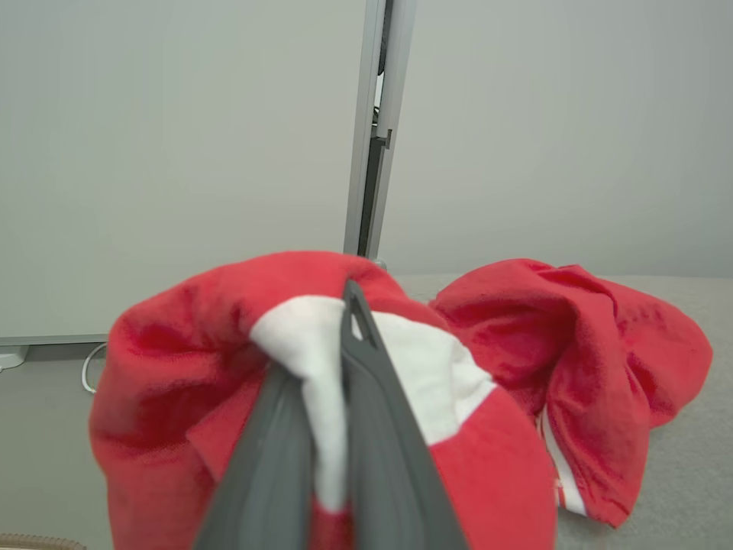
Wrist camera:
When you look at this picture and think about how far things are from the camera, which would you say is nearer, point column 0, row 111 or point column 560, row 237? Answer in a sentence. In this photo, of point column 0, row 111 and point column 560, row 237, the one closer to the camera is point column 0, row 111.
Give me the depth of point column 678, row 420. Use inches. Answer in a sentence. The estimated depth of point column 678, row 420 from the camera is 11.7 inches.
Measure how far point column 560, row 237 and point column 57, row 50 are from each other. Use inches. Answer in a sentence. The distance separating point column 560, row 237 and point column 57, row 50 is roughly 38.5 inches.
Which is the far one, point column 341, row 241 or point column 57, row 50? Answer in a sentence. Between point column 341, row 241 and point column 57, row 50, the one lying at greater depth is point column 341, row 241.
